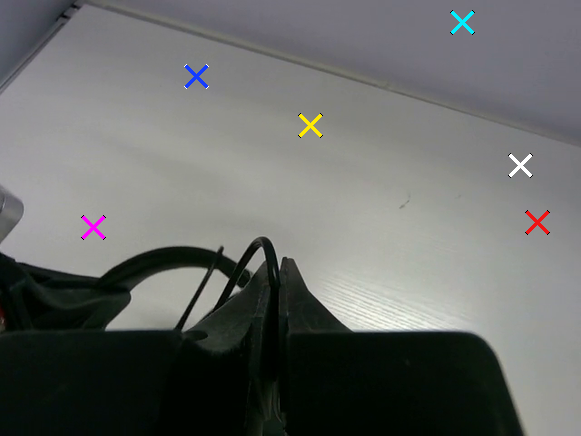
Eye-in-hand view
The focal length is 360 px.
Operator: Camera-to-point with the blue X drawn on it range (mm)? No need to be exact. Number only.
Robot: 579
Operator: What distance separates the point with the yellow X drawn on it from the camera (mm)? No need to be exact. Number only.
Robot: 539
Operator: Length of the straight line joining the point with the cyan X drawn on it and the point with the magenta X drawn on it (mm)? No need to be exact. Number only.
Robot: 546
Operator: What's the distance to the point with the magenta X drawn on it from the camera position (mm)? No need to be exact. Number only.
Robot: 470
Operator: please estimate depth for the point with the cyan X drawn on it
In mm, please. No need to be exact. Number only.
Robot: 453
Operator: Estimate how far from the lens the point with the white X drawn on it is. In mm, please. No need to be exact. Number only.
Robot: 511
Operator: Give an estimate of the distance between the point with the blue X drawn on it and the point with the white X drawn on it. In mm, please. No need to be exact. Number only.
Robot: 512
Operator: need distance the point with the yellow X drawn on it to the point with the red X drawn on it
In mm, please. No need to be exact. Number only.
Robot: 341
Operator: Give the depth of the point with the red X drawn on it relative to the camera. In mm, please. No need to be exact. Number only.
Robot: 474
